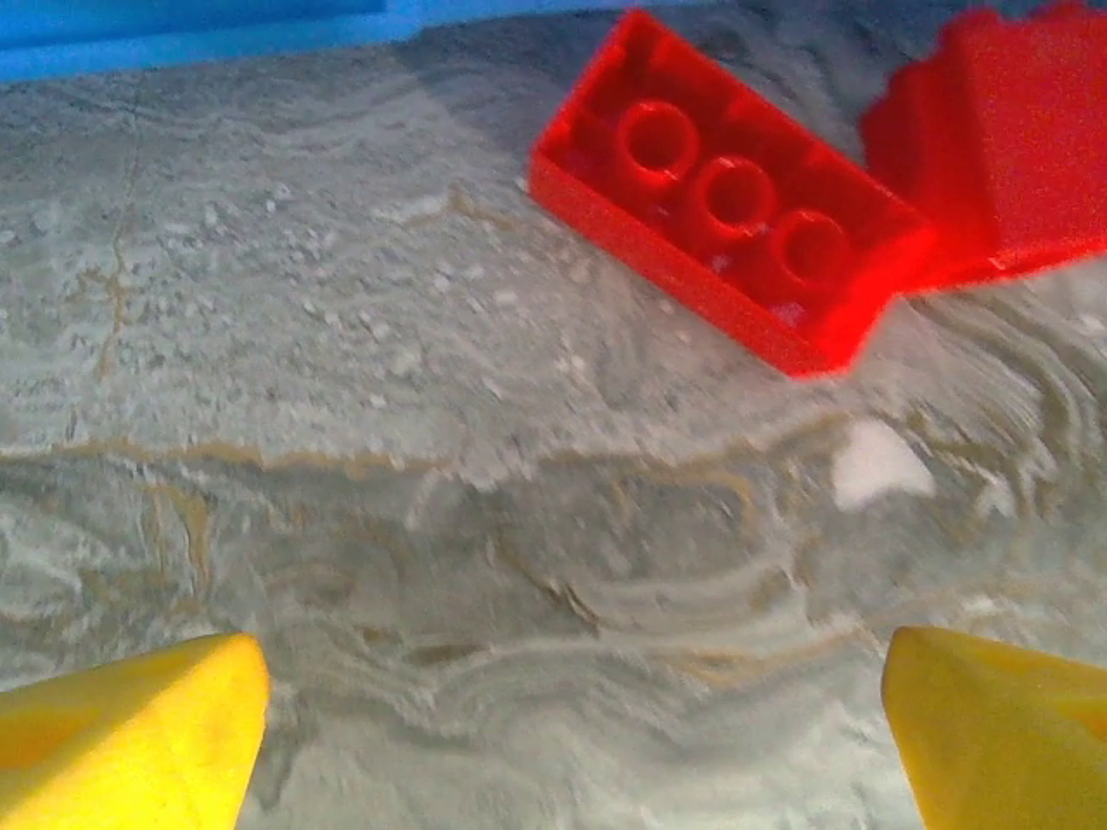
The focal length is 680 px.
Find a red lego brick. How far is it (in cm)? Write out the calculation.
Position in the image: (663, 159)
Edges: (572, 93), (877, 315)
Span in the image = √((877 − 572)² + (315 − 93)²) = 377 px
True span ≈ 6.3 cm
Depth = focal length × true span ÷ span in the image = 680 × 6.3 ÷ 377 = 11.4 cm
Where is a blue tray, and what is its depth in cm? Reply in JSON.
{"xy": [52, 38], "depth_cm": 9.9}
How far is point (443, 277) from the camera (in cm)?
13.1
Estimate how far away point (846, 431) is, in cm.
13.8
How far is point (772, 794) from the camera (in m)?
0.13
